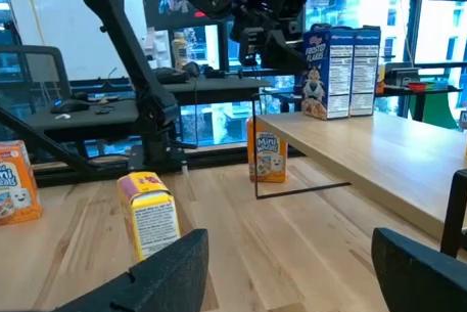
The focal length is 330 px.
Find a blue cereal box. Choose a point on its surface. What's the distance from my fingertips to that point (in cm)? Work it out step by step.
Where the fingertips would meet: pixel (295, 240), depth ≈ 10.9 cm
Blue cereal box: pixel (328, 41), depth ≈ 44.4 cm
Forward = object depth - fingertip depth = 44.4 - 10.9 = 33.5 cm
Right of the fingertips ≈ 7.7 cm
Down from the fingertips ≈ -21.0 cm
Straight-line distance = sqrt(forward^2 + right^2 + down^2) = sqrt(33.5^2 + 7.7^2 + (-21.0)^2) = 40.3 cm
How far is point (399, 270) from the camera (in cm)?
8.7
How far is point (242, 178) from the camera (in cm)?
69.4
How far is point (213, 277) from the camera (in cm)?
38.5
